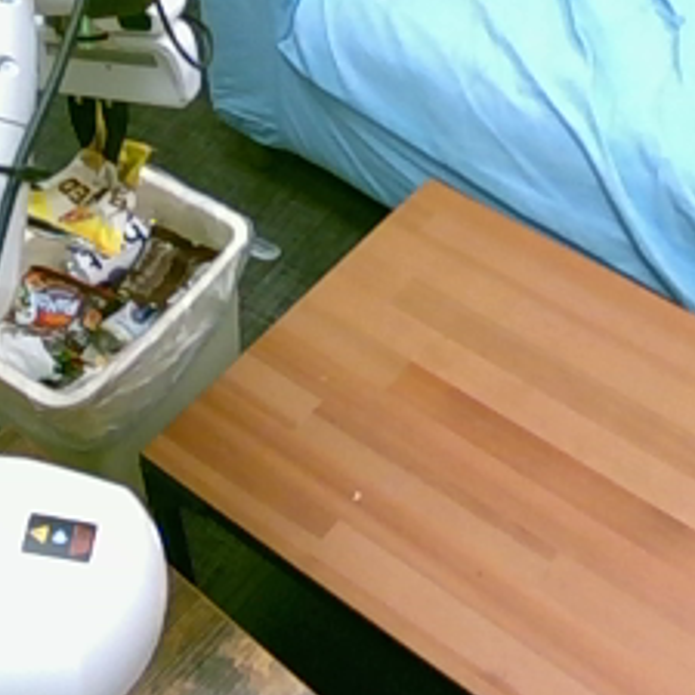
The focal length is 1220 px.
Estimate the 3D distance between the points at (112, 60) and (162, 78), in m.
0.050
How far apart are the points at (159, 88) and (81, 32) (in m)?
0.088
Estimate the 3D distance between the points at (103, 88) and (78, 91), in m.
0.027
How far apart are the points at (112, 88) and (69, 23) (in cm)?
8.2
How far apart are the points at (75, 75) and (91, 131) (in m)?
0.064
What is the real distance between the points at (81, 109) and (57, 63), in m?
0.054
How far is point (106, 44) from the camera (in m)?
1.120
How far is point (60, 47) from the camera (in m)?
1.142
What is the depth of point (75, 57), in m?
1.142
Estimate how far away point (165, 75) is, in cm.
112.7
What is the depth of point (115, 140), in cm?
119.3
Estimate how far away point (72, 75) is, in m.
1.152
